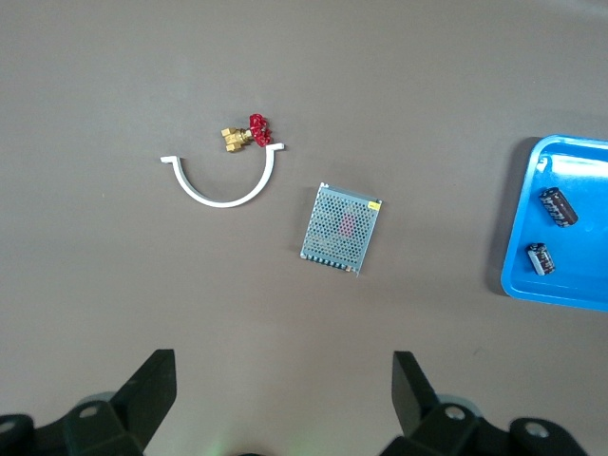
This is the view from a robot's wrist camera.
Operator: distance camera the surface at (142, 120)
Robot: That's 0.602 m.
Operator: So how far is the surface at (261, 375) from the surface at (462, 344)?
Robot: Estimated: 0.362 m.
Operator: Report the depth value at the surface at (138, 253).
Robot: Maybe 0.640 m.
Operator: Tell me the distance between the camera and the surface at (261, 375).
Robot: 0.669 m, roughly.
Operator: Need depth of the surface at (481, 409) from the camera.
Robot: The depth is 0.662 m.
